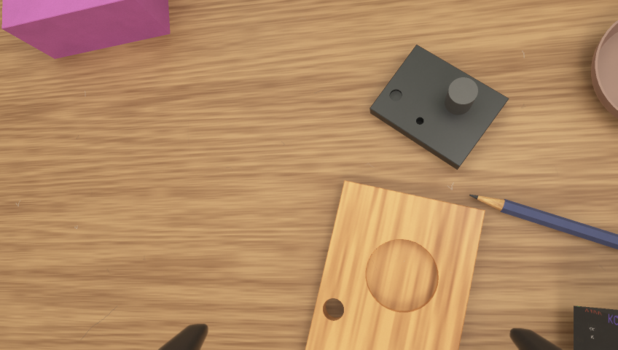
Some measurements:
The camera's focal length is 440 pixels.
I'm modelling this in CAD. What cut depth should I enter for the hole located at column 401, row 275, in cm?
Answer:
0.9 cm
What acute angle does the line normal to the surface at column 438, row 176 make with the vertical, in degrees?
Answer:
0°
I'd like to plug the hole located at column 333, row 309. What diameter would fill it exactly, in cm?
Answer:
1.5 cm
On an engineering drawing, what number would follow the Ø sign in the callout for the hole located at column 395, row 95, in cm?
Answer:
0.9 cm
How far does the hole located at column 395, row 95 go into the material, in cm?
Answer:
0.3 cm
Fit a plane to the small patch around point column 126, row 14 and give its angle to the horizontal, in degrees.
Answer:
90°
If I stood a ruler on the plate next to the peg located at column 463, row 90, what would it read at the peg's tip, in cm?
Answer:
2.3 cm
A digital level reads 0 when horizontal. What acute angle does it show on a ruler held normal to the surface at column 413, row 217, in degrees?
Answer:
90°
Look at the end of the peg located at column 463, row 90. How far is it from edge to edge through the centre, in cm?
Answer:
1.9 cm
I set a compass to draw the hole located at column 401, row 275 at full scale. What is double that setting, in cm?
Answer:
4.9 cm
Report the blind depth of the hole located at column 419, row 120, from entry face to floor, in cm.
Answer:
0.9 cm
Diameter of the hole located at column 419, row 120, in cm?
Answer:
0.6 cm
